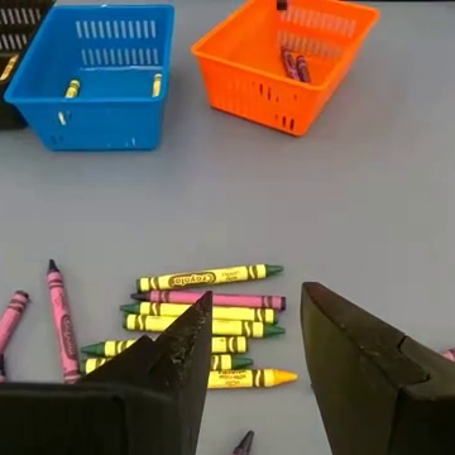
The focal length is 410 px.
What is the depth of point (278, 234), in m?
0.28
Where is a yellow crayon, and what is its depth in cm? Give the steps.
Position in the image: (260, 271)
Edges: (137, 285), (282, 268)
Size in the image = √((282 - 137)² + (285 - 268)²) = 146 px
Real size ≈ 9.1 cm
Depth = focal length × real size / size in the image = 410 × 9.1 / 146 = 25.6 cm
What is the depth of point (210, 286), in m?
0.26
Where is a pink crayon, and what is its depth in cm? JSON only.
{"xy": [1, 334], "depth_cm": 22.7}
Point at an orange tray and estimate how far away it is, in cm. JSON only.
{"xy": [322, 27], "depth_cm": 40.0}
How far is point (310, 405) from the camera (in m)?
0.21
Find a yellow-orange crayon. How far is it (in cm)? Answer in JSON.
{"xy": [258, 315], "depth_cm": 23.6}
